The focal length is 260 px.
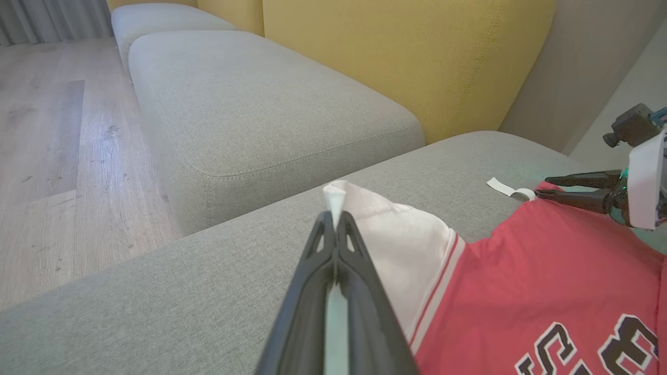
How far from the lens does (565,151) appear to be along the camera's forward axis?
2.383 feet

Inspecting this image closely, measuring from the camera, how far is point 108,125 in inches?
42.58

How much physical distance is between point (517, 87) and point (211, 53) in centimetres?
88.8

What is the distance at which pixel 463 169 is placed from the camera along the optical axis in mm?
381

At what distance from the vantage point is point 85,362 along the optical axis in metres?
0.16

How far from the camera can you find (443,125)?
25.41 inches

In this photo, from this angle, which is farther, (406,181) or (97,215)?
(97,215)

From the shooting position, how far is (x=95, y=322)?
7.04 inches

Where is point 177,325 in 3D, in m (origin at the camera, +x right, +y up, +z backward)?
(-0.111, -0.091, -0.178)

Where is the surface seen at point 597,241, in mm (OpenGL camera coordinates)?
(288, -47, -263)

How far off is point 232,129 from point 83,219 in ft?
2.02

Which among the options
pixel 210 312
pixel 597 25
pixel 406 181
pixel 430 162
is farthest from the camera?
pixel 597 25

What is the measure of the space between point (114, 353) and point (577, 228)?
17.43 inches

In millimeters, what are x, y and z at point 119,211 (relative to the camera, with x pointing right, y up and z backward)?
(-629, -38, -730)

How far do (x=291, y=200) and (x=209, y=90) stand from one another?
15.51 inches

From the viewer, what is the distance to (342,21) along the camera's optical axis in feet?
2.62

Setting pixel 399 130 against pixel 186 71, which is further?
pixel 186 71

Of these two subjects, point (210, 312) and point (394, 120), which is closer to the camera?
point (210, 312)

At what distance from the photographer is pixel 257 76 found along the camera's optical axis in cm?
63.1

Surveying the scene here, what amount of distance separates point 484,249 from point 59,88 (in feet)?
6.90

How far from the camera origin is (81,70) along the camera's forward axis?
1.56 m

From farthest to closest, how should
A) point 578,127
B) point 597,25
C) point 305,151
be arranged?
point 578,127, point 597,25, point 305,151

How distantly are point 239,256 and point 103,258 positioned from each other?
2.058 feet
